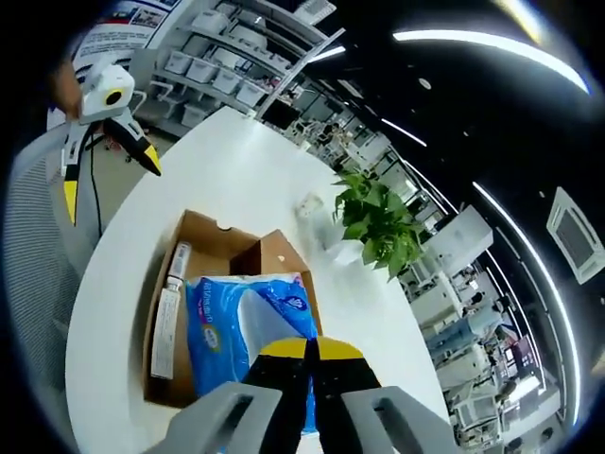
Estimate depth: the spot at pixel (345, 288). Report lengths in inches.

24.4

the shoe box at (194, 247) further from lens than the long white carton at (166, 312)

yes

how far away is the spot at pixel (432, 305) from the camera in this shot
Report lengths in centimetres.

256.6

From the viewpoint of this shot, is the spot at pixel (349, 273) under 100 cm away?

yes

